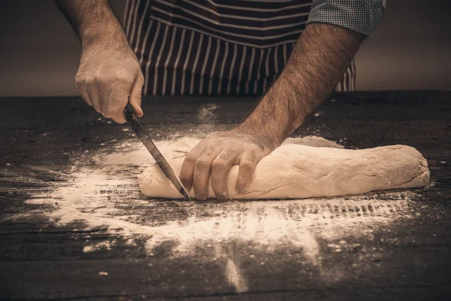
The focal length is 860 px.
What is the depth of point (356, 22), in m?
1.391
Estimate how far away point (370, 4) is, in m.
1.391
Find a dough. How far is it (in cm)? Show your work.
Position in the image: (313, 174)
Edge pixels: (141, 183), (425, 167)
Apparent size = sqrt((425 - 141)**2 + (183 - 167)**2) = 284 px
Real size ~ 41.5 cm
Distance = focal length * real size / apparent size = 860 * 41.5 / 284 = 125.7 cm
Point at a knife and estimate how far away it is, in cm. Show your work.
Position in the image: (154, 150)
Edge pixels: (125, 108), (189, 200)
Apparent size = sqrt((189 - 125)**2 + (200 - 108)**2) = 112 px
Real size ~ 16.6 cm
Distance = focal length * real size / apparent size = 860 * 16.6 / 112 = 127.5 cm
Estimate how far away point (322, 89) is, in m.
1.409
